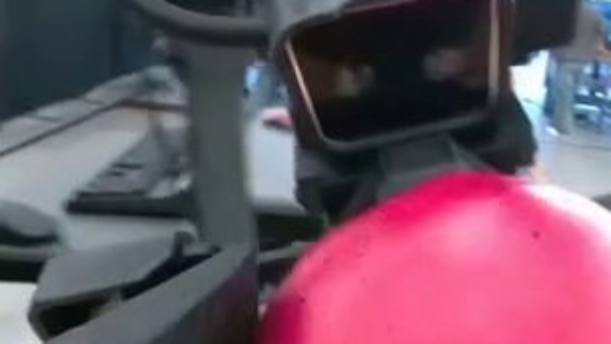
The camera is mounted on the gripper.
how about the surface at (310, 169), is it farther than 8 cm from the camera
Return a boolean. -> true
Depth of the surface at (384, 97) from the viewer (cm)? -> roughly 14.1 cm
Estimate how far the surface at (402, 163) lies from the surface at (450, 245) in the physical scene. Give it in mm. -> roughly 61 mm
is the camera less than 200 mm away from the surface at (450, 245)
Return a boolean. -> true
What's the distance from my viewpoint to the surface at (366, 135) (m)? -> roughly 0.147 m
